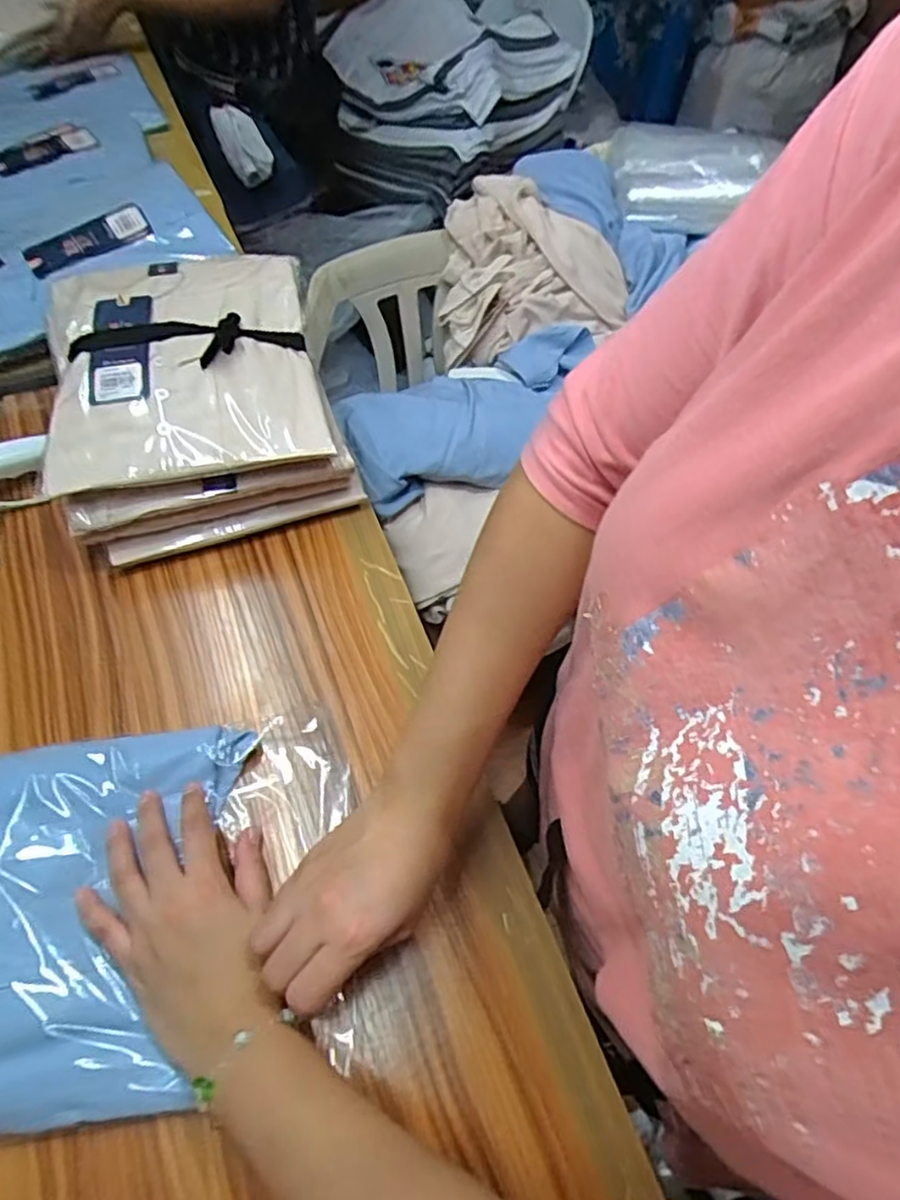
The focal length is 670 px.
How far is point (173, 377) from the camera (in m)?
0.523
